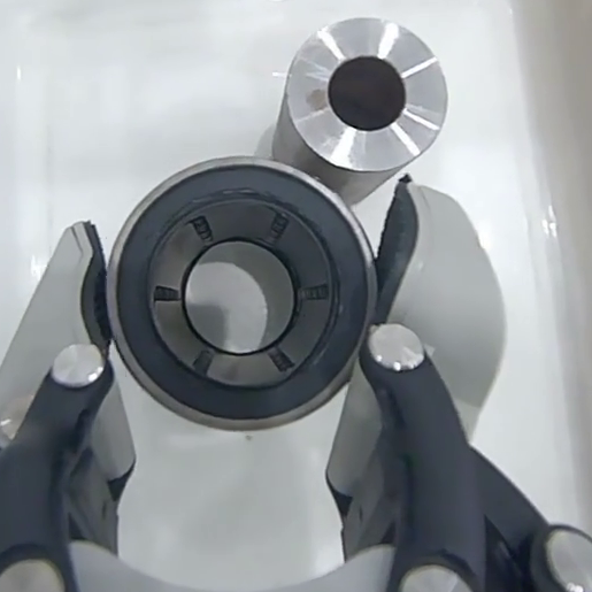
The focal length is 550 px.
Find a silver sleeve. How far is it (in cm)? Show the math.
Pixel: (366, 108)
Edges: (290, 64), (429, 146)
Size in the image = √((429 - 290)² + (146 - 64)²) = 161 px
Real size ≈ 3.8 cm
Depth = focal length × real size / size in the image = 550 × 3.8 / 161 = 13.0 cm
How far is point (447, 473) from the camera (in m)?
0.07
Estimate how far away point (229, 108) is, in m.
0.18
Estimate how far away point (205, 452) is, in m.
0.17
